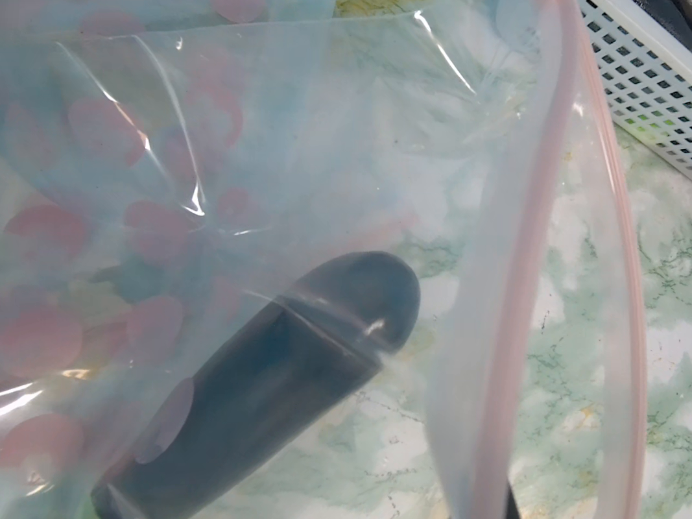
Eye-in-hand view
I'd like the distance from the camera to point (573, 266). In metres, please. 0.267 metres
I'd like the distance from the camera to the bag @ (272, 103). In metres, please. 0.252 metres
I'd like the distance from the camera to point (420, 50). In metres, please. 0.268 metres
